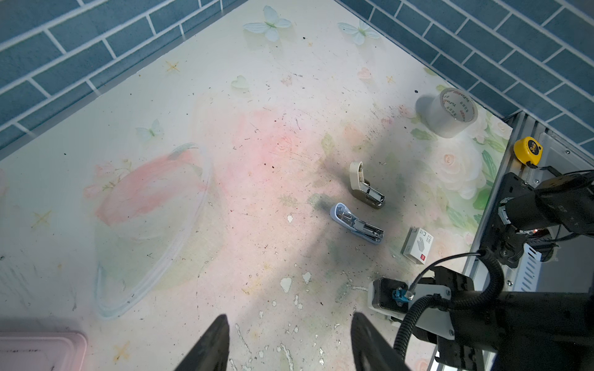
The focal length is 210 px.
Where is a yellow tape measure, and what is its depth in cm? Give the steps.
Position in the image: (527, 147)
Edges: (521, 162), (535, 139)
Apparent size = √((535 - 521)² + (162 - 139)²) = 27 px
Actual size ≈ 6.2 cm
Distance from the camera = focal length · actual size / apparent size = 210 · 6.2 / 27 = 48.2 cm
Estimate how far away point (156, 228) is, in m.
0.327
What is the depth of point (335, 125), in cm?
44.0
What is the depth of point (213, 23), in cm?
47.8
